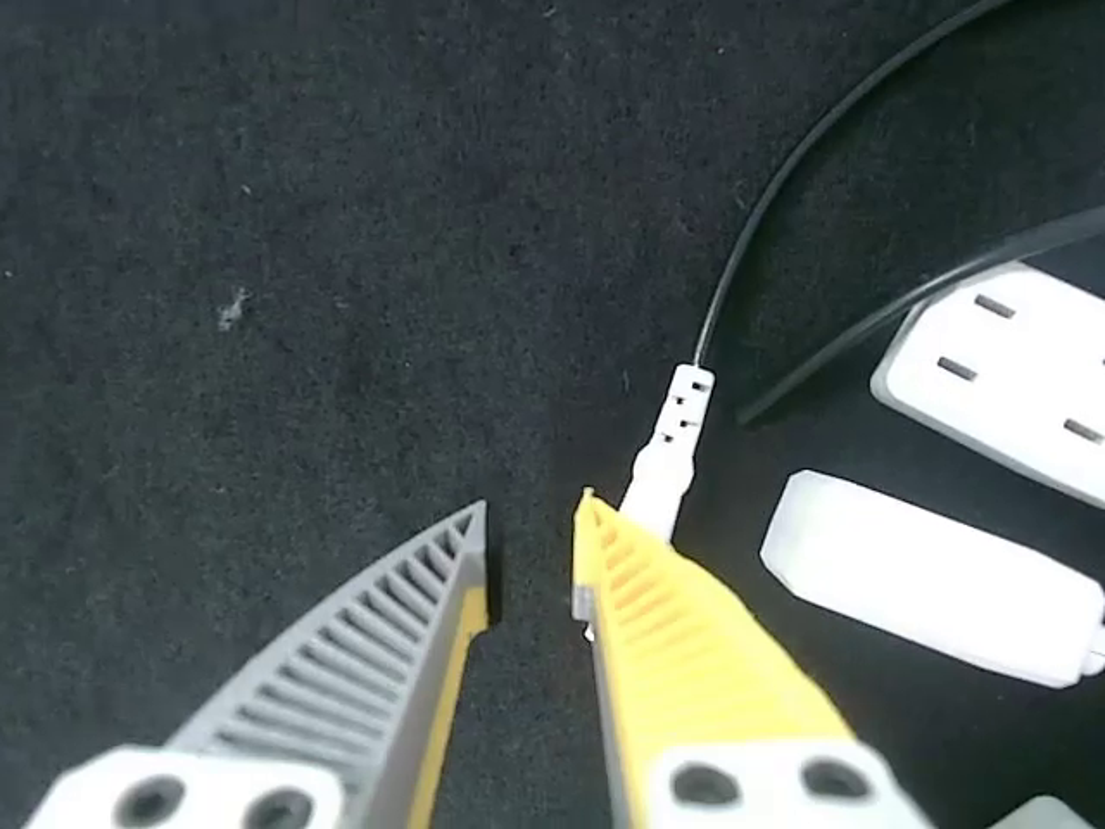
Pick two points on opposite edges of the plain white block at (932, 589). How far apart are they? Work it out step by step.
Physical size ~ 2.1 cm
Opposite edges: (913, 641), (958, 521)
Apparent size = sqrt((958 - 913)**2 + (641 - 521)**2) = 128 px
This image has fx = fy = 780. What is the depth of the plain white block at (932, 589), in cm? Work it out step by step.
Distance = focal length * physical size / apparent size = 780 * 2.1 / 128 = 12.8 cm
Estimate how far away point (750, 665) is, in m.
0.092
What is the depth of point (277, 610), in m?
0.168
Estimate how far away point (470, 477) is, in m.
0.164
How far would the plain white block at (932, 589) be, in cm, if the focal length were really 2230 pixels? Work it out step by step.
Distance = focal length * physical size / apparent size = 2230 * 2.1 / 128 = 36.6 cm
